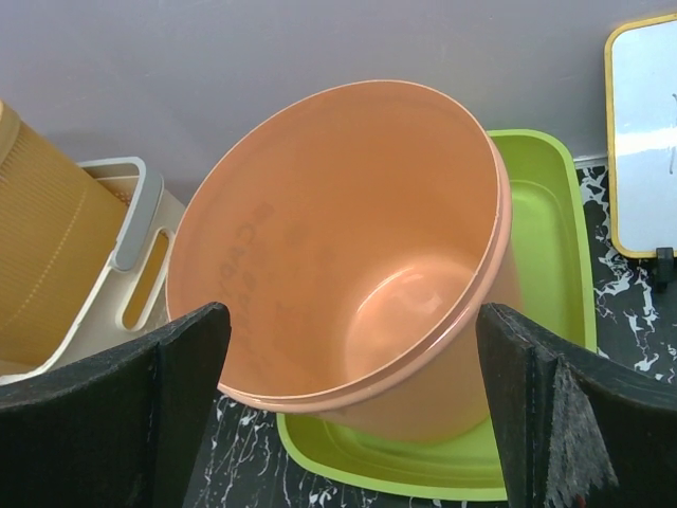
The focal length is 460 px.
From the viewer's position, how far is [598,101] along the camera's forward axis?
45.5 cm

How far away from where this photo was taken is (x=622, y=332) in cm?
40.0

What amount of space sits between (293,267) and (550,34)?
32.4 cm

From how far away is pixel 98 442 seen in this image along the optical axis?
7.9 centimetres

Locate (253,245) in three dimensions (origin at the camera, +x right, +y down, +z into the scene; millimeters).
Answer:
(-72, -8, 403)

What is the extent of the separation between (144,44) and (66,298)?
28.4 cm

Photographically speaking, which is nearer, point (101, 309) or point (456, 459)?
point (456, 459)

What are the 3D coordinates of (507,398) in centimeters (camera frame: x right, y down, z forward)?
(4.4, 3.7, 11.5)

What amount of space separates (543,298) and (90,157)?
0.641 meters

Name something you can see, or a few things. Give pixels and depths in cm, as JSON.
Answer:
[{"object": "orange round plastic bucket", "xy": [352, 233], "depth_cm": 47.0}, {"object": "lime-green shallow tray", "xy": [547, 233], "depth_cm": 48.0}]

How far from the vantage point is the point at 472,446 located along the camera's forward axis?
0.405 metres

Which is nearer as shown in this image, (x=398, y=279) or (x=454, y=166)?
(x=454, y=166)

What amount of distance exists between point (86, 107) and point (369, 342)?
46.4 cm

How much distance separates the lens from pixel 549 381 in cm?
8.8

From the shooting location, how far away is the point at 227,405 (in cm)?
55.8

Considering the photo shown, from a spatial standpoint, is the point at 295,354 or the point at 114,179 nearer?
the point at 295,354

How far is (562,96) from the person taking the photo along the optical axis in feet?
1.512

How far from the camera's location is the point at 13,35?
0.530 metres
